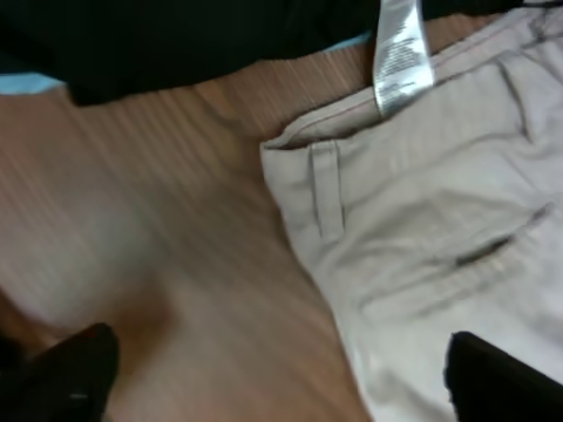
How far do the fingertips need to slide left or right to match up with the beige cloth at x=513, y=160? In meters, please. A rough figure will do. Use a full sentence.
The left/right displacement of the beige cloth relative to the tool tip is 0.14 m right.
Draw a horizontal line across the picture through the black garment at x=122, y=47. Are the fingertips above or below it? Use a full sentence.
The fingertips appear below the black garment at x=122, y=47 in the picture.
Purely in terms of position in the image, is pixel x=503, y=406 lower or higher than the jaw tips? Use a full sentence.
Pixel x=503, y=406 is lower in the image.
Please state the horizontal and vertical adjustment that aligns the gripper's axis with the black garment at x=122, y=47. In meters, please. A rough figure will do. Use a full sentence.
Centering the claw on the black garment at x=122, y=47 means moving it 0.08 m left and 0.06 m up.
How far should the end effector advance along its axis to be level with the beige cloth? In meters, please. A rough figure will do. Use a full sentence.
Projected onto the approach axis, the distance from the fingertips to the beige cloth comes to 0.16 m.
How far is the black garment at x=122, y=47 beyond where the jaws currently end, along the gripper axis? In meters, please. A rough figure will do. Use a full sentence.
Along the gripper's pointing direction, the black garment at x=122, y=47 lies ahead of the fingertips by 0.13 m.
